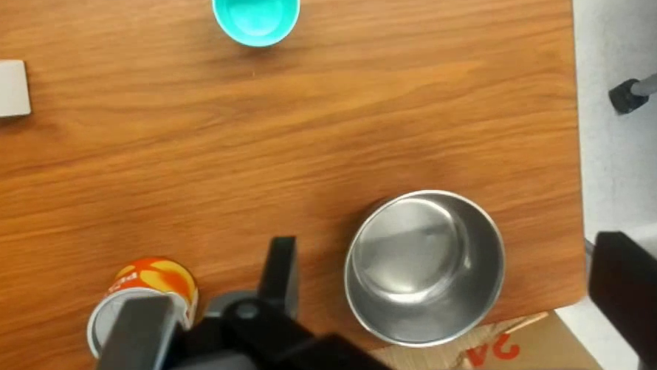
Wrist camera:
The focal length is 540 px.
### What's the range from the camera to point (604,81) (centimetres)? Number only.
119.7

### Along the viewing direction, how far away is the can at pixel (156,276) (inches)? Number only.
14.7

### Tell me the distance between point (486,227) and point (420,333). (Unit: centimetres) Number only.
9.2

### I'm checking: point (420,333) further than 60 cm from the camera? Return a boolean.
false

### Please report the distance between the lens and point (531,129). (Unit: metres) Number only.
0.411

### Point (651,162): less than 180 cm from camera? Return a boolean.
true

